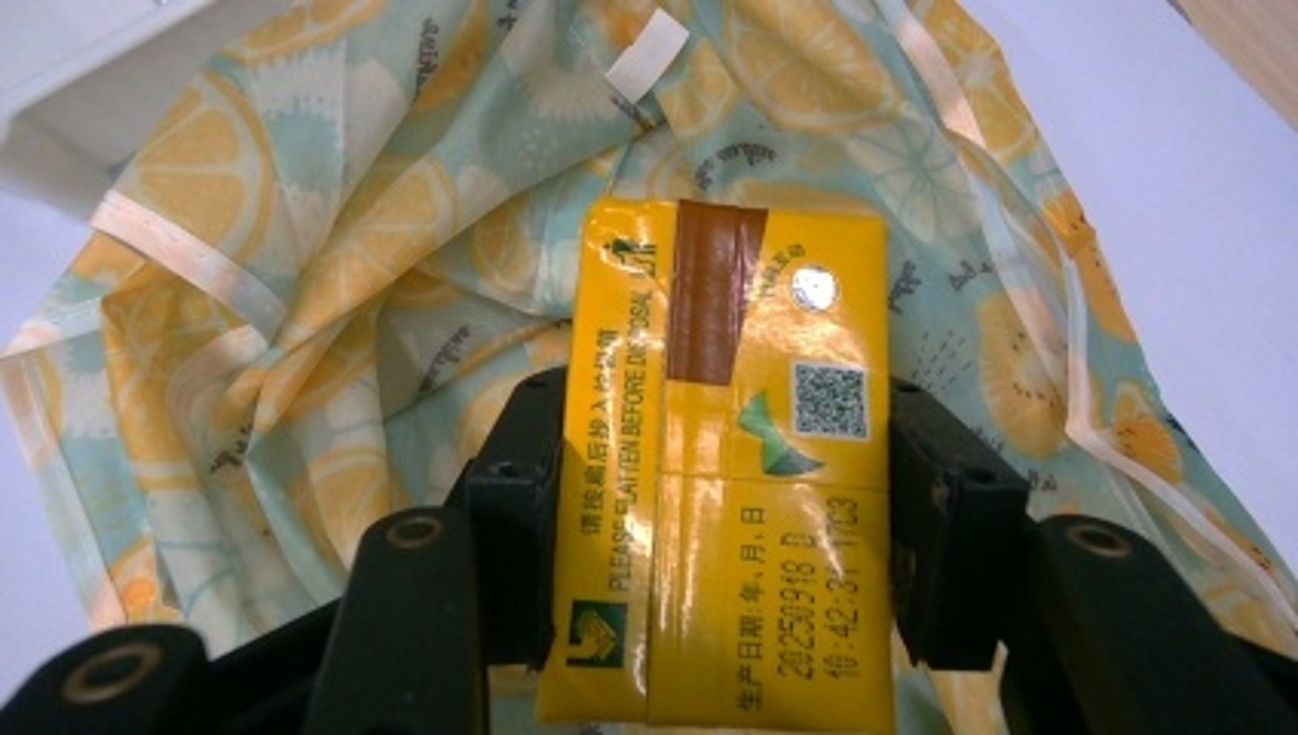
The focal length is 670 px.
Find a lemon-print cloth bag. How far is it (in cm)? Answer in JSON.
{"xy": [307, 304], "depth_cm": 13.6}
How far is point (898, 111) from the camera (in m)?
0.162
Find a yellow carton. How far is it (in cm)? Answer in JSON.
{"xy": [724, 620], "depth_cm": 7.4}
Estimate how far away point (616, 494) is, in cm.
7.9
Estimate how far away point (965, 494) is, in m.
0.067
